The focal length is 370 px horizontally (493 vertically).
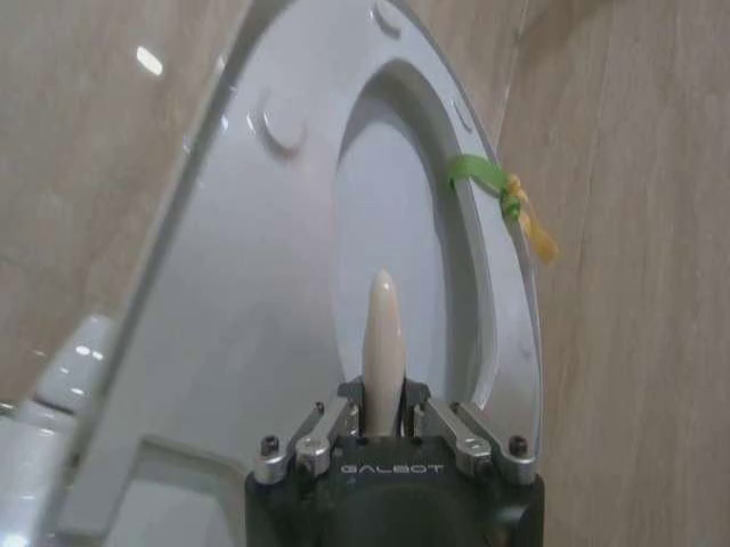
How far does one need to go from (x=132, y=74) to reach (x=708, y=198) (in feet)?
2.86

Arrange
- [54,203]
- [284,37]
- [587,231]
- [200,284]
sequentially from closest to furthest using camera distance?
[200,284] → [284,37] → [54,203] → [587,231]

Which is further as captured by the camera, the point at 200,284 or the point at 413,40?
the point at 413,40

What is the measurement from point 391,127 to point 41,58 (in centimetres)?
36.7

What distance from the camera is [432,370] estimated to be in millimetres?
413

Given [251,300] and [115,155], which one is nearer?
[251,300]

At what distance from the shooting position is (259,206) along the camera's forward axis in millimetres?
226

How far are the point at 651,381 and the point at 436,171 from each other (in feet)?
1.50

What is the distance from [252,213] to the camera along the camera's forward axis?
0.732 ft

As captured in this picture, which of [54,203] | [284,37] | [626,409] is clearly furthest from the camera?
[626,409]

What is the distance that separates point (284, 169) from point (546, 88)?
0.95 metres

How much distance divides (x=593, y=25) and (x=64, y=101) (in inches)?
42.29

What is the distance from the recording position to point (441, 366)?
0.42 metres

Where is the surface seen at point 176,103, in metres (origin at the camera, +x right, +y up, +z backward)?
(-0.237, 0.165, -0.451)

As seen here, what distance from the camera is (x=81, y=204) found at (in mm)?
392

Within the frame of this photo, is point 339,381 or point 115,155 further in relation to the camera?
point 115,155

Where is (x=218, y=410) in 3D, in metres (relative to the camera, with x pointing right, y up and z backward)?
(-0.089, -0.057, -0.218)

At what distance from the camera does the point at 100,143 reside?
1.312ft

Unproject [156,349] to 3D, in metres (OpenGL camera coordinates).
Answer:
(-0.115, -0.027, -0.199)

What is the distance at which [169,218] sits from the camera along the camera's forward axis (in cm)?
20.0

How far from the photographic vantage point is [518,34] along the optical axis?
104.1 centimetres

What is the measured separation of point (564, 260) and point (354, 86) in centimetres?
62.5

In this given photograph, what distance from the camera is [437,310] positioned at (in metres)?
0.43
